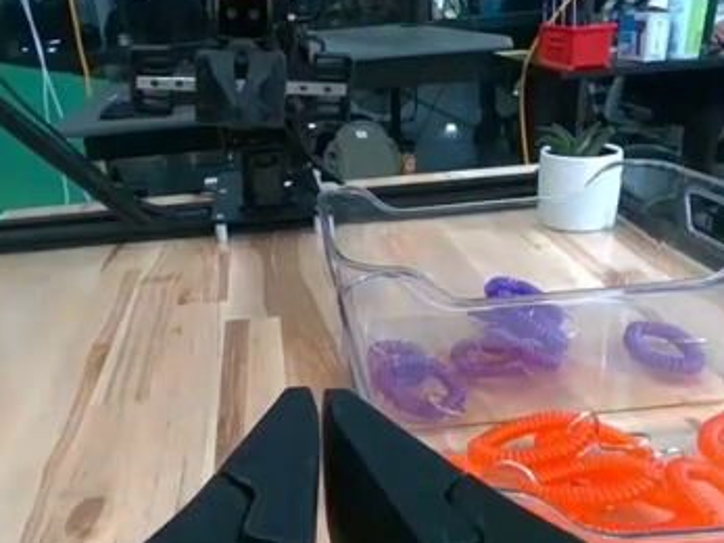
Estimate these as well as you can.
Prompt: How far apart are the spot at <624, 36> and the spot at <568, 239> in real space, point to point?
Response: approximately 222.3 cm

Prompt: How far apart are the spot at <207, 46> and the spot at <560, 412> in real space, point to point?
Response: approximately 37.9 cm

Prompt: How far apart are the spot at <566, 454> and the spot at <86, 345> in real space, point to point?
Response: approximately 34.8 cm

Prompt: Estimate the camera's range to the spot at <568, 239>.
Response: approximately 69.9 cm

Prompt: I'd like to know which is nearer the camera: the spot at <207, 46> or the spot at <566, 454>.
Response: the spot at <566, 454>

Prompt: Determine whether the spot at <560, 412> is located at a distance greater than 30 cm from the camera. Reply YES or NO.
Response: YES

